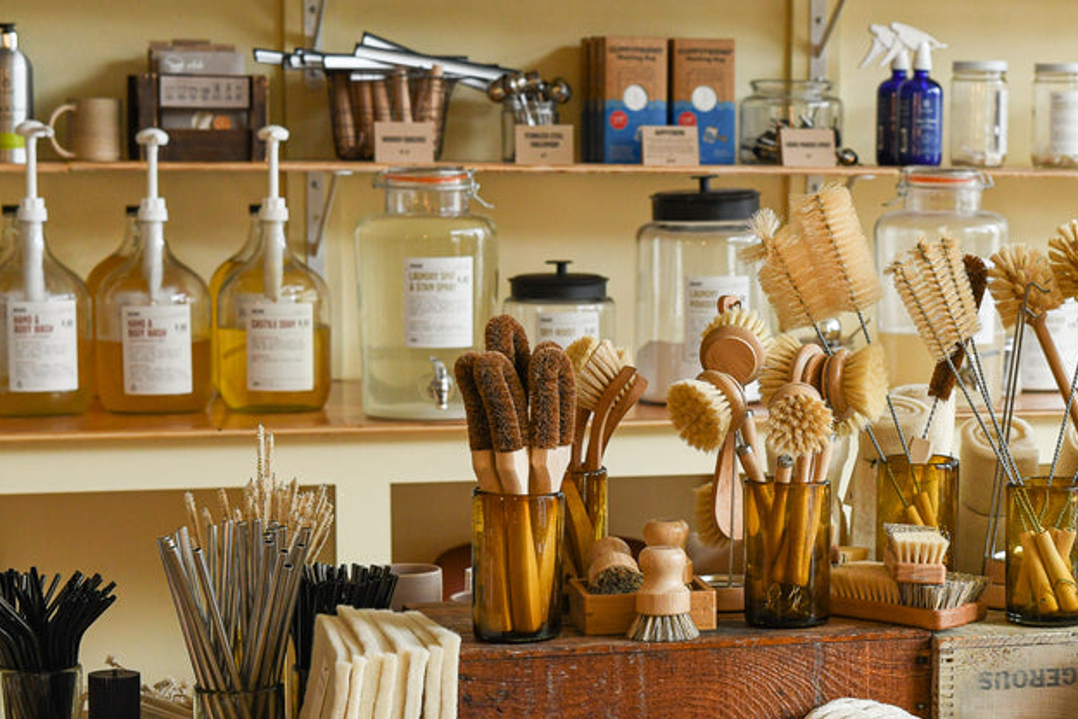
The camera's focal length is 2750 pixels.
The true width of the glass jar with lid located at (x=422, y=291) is 0.6 feet.
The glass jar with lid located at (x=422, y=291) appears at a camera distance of 11.2 feet.
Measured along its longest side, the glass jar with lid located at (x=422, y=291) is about 1.0 feet.
